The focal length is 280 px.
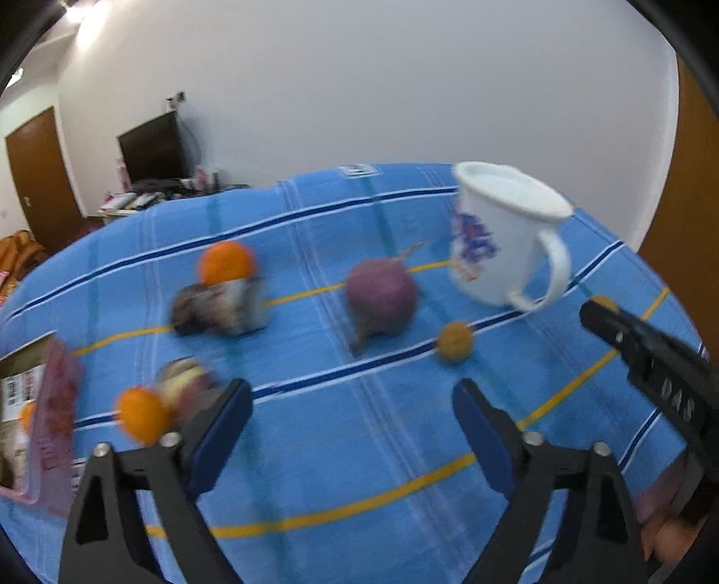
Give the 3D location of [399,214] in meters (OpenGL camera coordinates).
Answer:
(0.046, 0.091, -0.256)

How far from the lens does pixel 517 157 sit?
80.4cm

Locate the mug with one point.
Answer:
(503,238)

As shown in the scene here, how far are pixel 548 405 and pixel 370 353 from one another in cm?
13.0

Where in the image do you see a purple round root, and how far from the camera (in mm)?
[382,296], 162 mm

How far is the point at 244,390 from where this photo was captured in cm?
10.0

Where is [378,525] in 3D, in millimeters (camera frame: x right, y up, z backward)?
(13, -107, -104)

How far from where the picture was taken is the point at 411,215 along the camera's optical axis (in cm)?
25.8

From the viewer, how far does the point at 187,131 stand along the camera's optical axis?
1.165 meters

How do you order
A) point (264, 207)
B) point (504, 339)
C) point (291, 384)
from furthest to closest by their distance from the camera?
point (264, 207) → point (504, 339) → point (291, 384)

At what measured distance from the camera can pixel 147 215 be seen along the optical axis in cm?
21.5

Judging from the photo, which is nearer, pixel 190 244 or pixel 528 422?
pixel 528 422

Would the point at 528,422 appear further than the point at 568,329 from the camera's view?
No

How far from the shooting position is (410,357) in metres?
0.177

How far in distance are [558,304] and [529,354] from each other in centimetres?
7.6

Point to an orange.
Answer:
(28, 413)

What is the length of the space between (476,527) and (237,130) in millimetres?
1585

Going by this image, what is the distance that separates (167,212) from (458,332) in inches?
11.19

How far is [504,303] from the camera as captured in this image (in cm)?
20.7

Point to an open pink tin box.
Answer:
(54,427)

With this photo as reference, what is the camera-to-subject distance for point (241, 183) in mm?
1334
